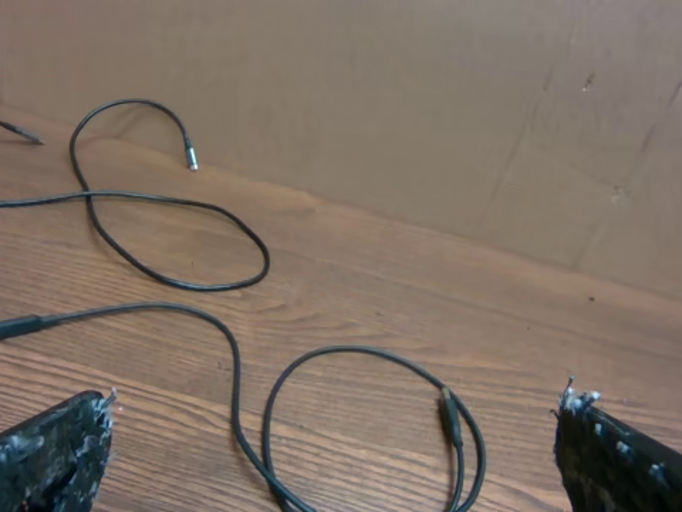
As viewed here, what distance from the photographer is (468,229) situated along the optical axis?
63.1 cm

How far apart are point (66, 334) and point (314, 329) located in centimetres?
18.2

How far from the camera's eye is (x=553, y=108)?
551mm

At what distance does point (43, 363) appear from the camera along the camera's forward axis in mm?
289

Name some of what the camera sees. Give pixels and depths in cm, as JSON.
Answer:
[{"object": "brown cardboard wall", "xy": [452, 114], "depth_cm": 56.5}]

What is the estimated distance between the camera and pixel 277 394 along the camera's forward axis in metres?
0.317

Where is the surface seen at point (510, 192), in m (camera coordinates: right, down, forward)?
(0.221, -0.082, 0.602)

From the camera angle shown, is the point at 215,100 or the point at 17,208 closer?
the point at 17,208

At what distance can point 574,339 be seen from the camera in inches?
18.86

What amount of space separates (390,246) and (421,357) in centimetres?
18.9

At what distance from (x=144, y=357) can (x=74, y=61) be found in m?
0.462

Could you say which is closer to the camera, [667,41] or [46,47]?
[667,41]

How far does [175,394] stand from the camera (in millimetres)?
296

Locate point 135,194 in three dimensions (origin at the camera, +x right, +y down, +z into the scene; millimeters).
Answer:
(-221, -67, 495)

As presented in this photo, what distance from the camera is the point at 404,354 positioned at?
38.8cm

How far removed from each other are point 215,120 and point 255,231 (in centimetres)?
19.1

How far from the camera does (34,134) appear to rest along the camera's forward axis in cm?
56.5
